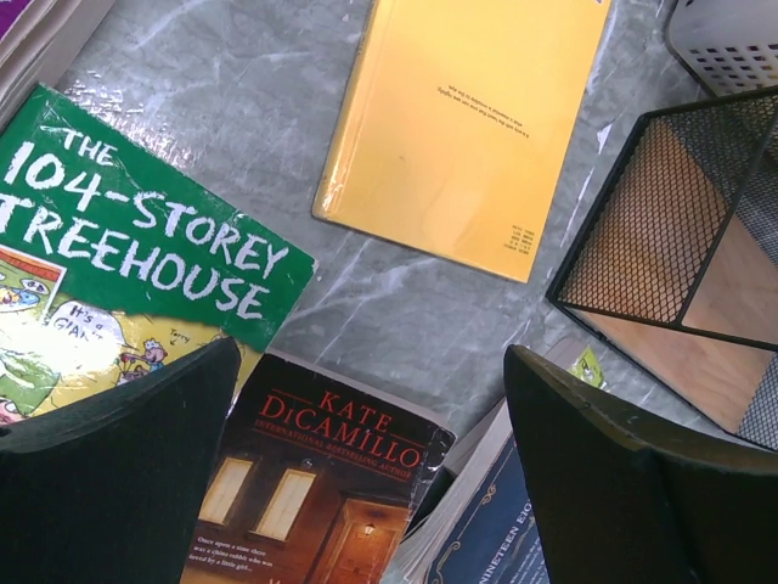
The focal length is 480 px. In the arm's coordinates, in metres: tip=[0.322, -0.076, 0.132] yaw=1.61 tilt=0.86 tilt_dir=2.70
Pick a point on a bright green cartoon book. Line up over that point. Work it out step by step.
Bright green cartoon book: at (130, 267)
Spot straight below the gripper: (289, 307)
Gap right in the image ≈ -0.066 m
Gap up in the image ≈ 0.021 m
Image right, in the arm's axes = (cos(yaw), sin(yaw)) = (cos(1.61), sin(1.61)) = (-0.039, 0.999)
Image up, in the arm's axes = (-sin(yaw), cos(yaw)) = (-0.999, -0.039)
Move = gap right × image right + gap up × image up = -0.066 × (-0.039, 0.999) + 0.021 × (-0.999, -0.039) = (-0.018, -0.067) m
Goal = tip + move = (0.322, -0.076) + (-0.018, -0.067) = (0.304, -0.143) m
Distance to move = √((-0.018)² + (-0.067)²) = 0.069 m
Lined up already (within 0.02 m)? 0.069 ≥ 0.02, so no
